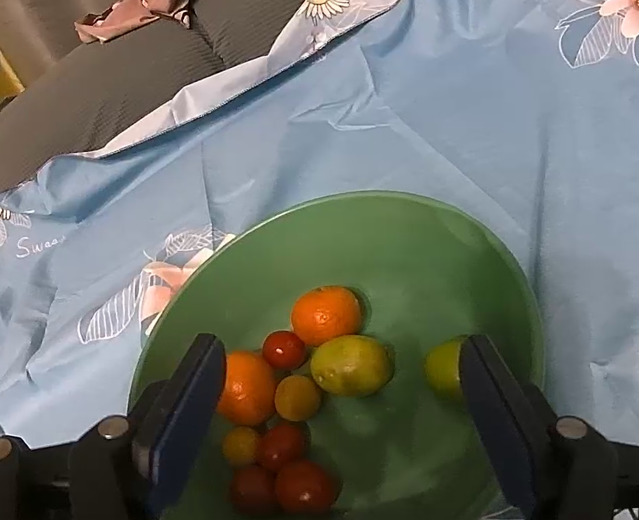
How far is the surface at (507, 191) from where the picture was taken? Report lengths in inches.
11.5 inches.
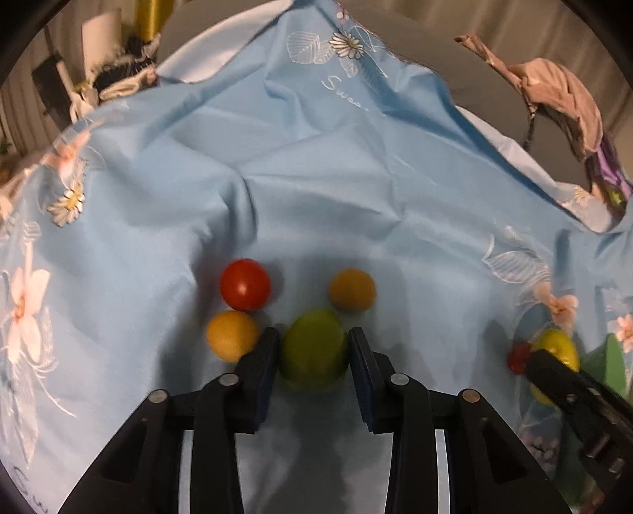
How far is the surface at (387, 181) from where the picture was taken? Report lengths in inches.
6.6 inches.
